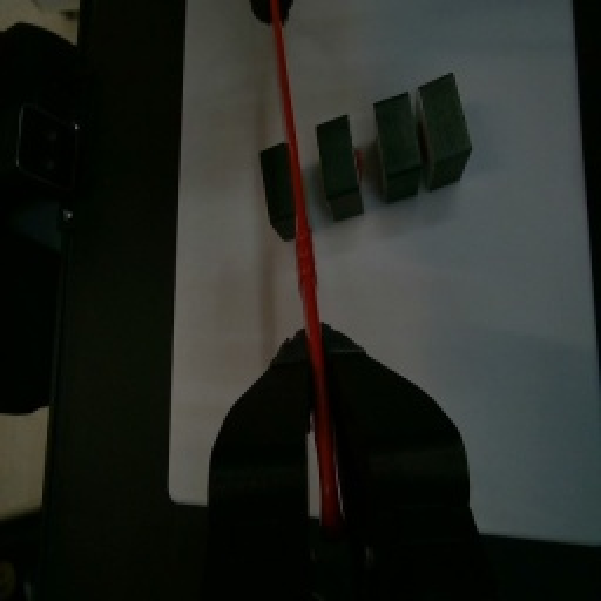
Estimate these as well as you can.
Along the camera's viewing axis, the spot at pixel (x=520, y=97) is 235 mm out.
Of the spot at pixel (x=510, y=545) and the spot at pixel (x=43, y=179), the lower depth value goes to the spot at pixel (x=510, y=545).
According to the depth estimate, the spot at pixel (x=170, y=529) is 259 mm from the camera.
